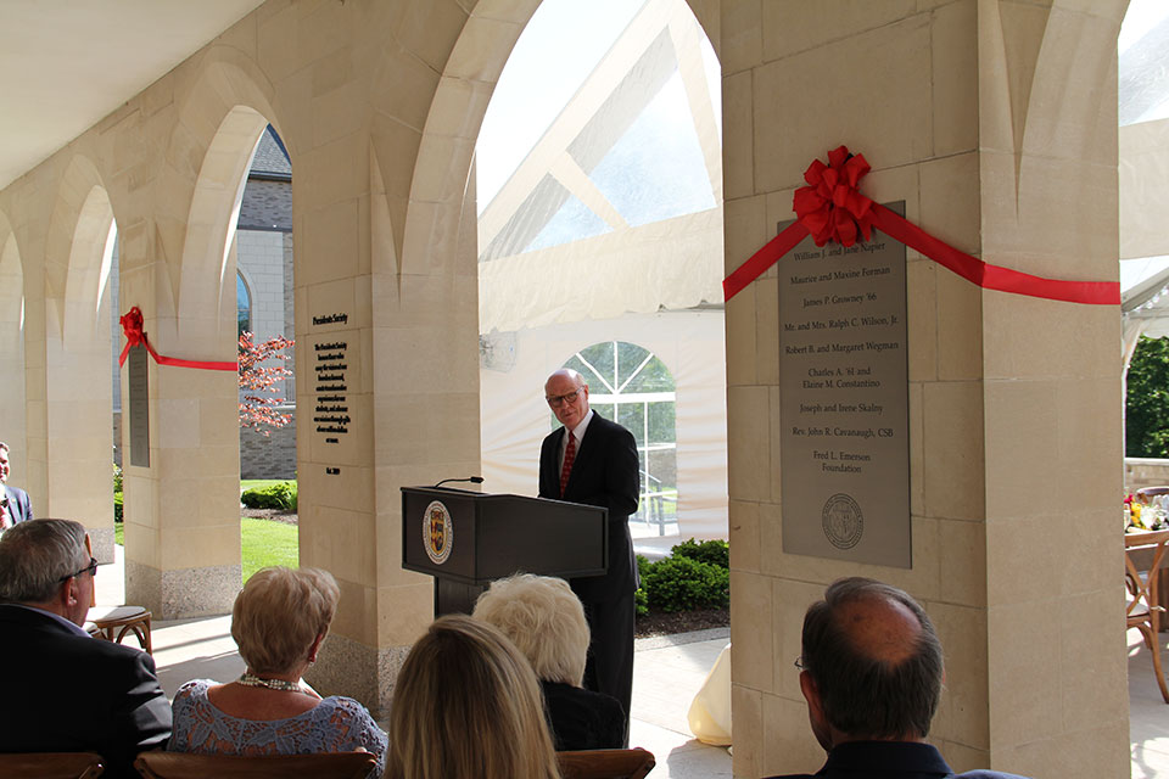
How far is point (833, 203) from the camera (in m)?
2.869
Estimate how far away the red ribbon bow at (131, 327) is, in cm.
792.6
